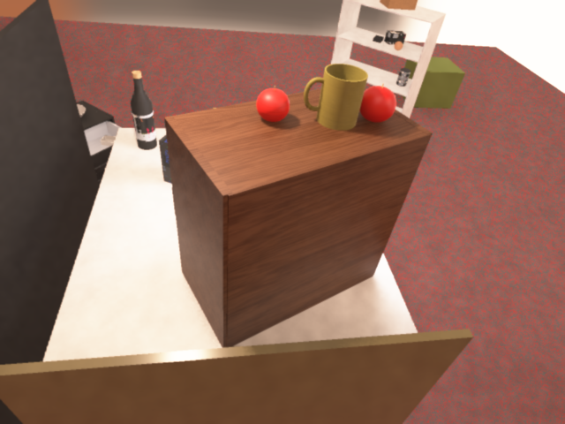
Is the camera closer to the bottle at (142,115) than to pixel (231,152)? Answer in JSON. Answer: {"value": false}
How far from the camera would you say the mug at (338,95) is in cm? Answer in JSON. Answer: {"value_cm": 77.2}
200 centimetres — is pixel (271,310) closer than that to the camera? Answer in JSON. Answer: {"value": true}
Is pixel (279,222) nearer the camera than pixel (337,271), or is it the reverse? Answer in JSON. Answer: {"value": "pixel (279,222)"}
What is the depth value of pixel (259,329) in cm? Answer in JSON. Answer: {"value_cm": 98.3}
the depth at pixel (172,257) in cm? Answer in JSON. Answer: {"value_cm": 115.4}
